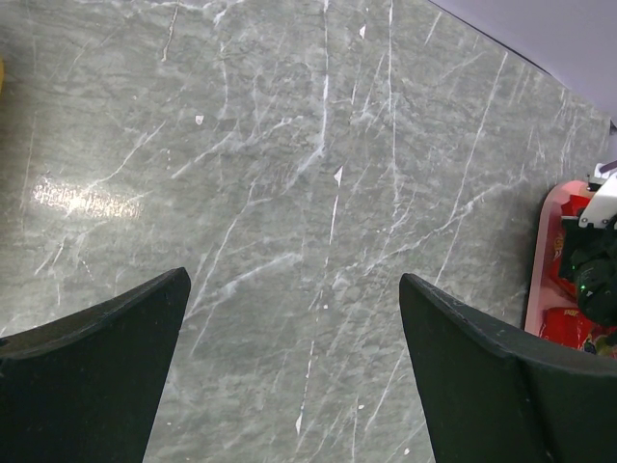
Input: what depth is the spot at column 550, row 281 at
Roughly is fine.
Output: 0.61m
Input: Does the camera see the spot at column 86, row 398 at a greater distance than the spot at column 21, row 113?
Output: No
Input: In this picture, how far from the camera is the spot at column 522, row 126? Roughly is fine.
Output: 0.63m
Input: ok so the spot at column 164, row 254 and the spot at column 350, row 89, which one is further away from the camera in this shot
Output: The spot at column 350, row 89
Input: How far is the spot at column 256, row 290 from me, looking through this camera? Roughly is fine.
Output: 0.42m
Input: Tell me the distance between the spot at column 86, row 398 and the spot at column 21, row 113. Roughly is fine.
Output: 0.35m
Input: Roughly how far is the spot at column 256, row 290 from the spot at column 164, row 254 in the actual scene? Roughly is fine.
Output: 0.11m
